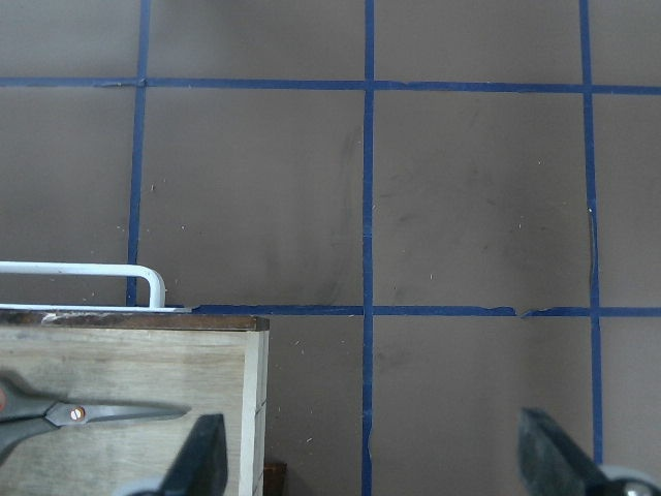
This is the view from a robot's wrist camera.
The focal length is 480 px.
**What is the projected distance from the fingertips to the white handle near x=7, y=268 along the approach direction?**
Roughly 18.7cm.

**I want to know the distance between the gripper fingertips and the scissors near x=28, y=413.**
It measures 31.6cm.

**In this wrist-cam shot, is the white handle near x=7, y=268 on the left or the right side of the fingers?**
Left, judging by the image.

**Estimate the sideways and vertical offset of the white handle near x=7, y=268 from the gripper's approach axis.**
Move 24.9cm to the left and 2.5cm up.

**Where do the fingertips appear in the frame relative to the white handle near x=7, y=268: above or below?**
In the frame, the fingertips are below the white handle near x=7, y=268.

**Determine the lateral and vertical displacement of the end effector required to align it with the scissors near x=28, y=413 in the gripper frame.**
You'd move 24.1cm to the left and 8.5cm down.

